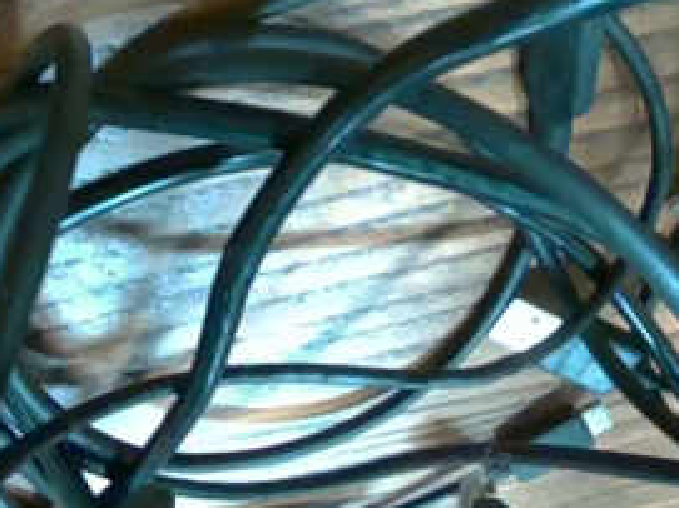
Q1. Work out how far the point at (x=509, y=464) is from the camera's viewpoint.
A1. approx. 8.0 in

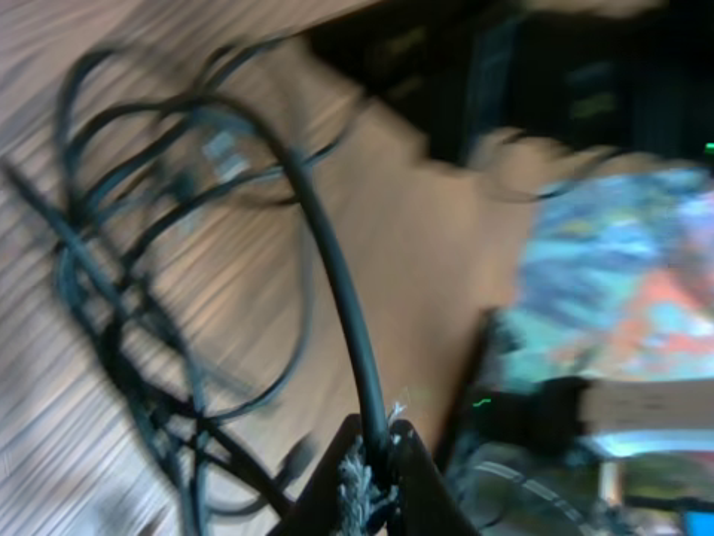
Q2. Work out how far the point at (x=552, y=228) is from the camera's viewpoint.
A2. approx. 41.9 in

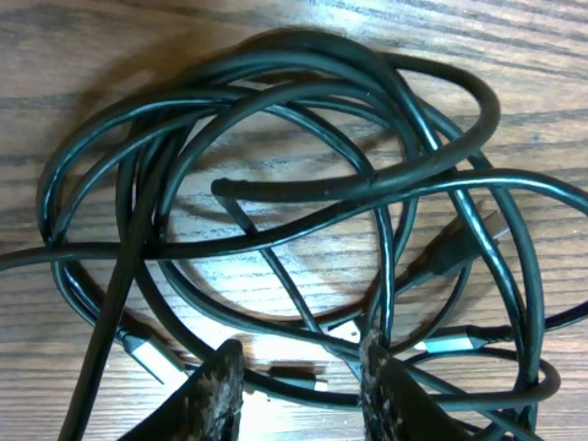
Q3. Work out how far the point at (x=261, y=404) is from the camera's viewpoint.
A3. approx. 7.7 in

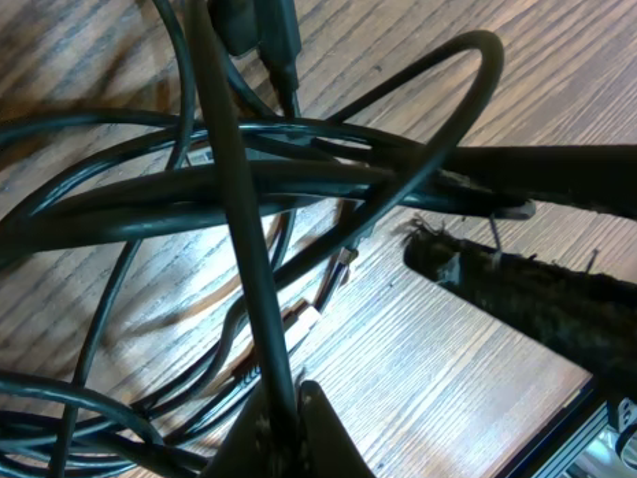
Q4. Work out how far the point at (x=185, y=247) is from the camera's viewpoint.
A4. approx. 5.8 in

